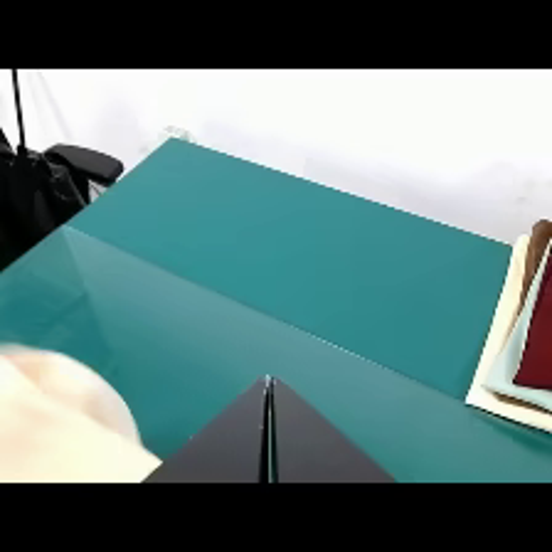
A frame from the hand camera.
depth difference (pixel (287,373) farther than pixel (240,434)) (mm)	595
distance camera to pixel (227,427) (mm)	154
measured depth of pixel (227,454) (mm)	138
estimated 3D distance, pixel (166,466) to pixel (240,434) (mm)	25
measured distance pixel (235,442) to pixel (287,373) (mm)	604
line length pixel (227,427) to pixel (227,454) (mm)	16
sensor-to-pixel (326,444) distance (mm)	142
